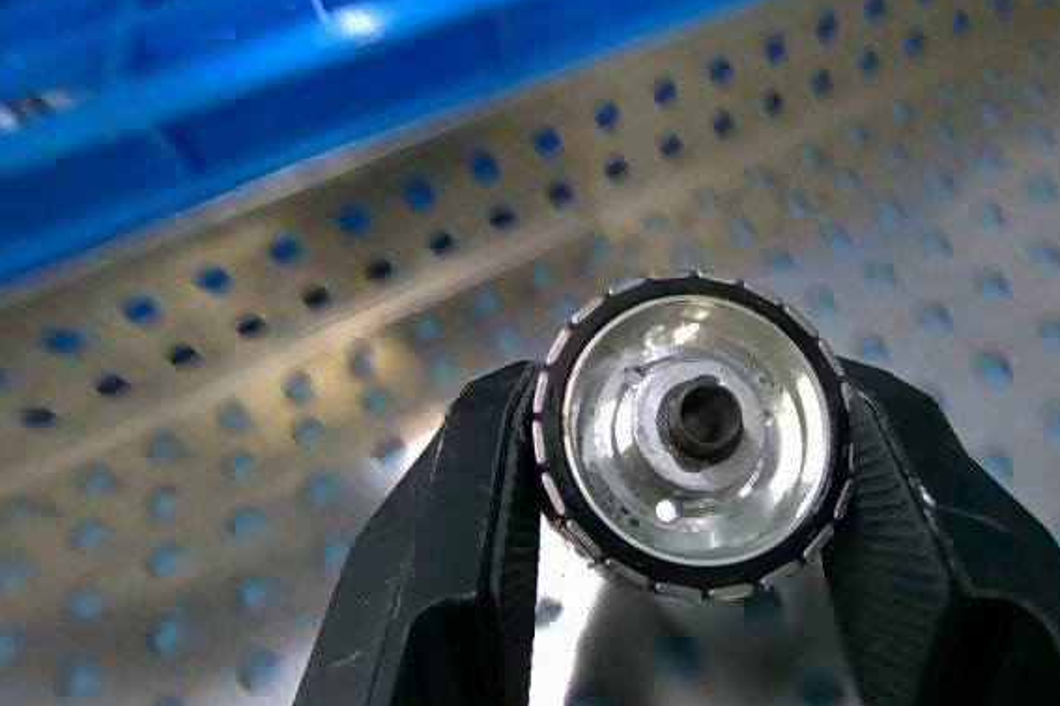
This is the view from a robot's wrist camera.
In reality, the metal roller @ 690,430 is 3.5 centimeters wide.
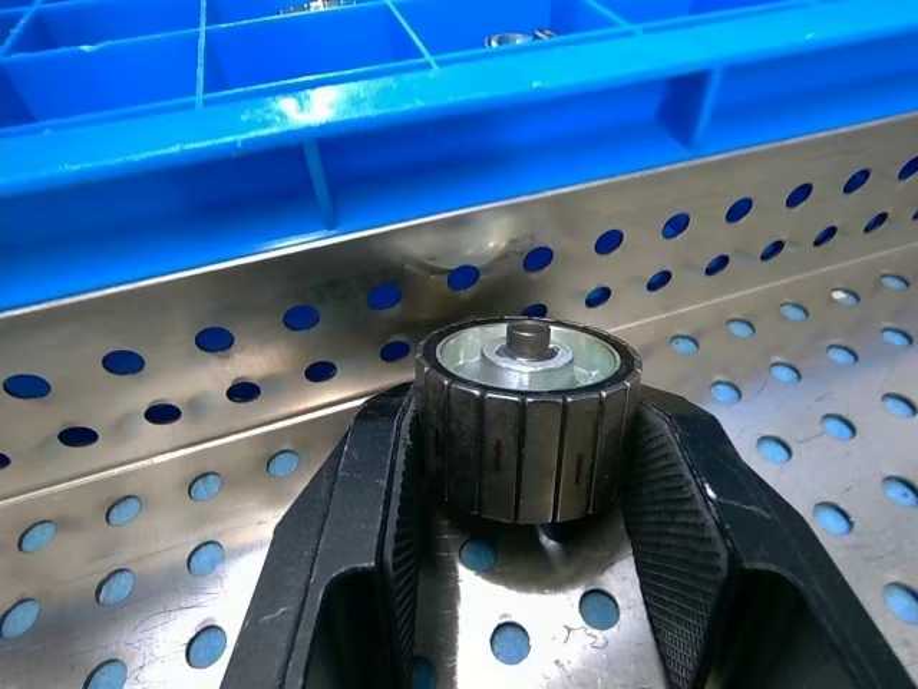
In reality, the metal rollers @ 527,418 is 3.0 centimeters wide.
